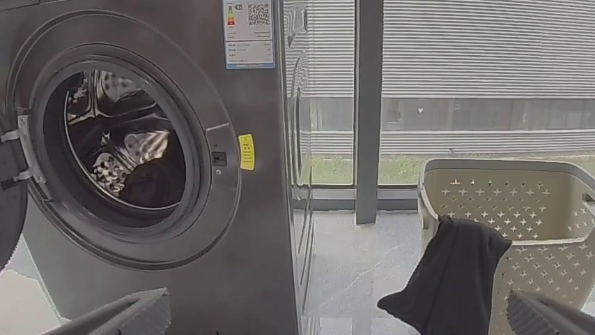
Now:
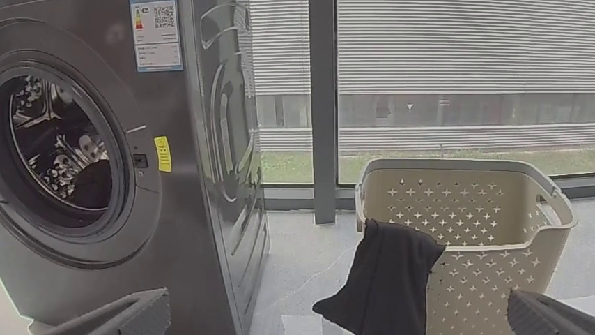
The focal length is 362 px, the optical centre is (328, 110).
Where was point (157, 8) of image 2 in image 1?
[251, 5]
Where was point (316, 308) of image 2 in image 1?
[381, 303]
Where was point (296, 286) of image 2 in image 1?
[343, 285]
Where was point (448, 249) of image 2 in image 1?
[514, 243]
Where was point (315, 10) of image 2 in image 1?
[361, 13]
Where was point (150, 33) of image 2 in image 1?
[242, 30]
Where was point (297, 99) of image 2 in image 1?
[341, 100]
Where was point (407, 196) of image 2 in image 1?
[460, 196]
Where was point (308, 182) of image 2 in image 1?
[349, 183]
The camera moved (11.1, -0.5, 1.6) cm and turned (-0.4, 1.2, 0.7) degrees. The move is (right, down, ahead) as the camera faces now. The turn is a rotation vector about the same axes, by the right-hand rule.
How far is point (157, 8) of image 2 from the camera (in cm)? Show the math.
In image 1: (251, 5)
Lens distortion: too large to triangulate
Depth: about 43.3 cm
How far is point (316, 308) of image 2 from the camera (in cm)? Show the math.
In image 1: (381, 303)
Lens distortion: too large to triangulate
Depth: about 61.1 cm
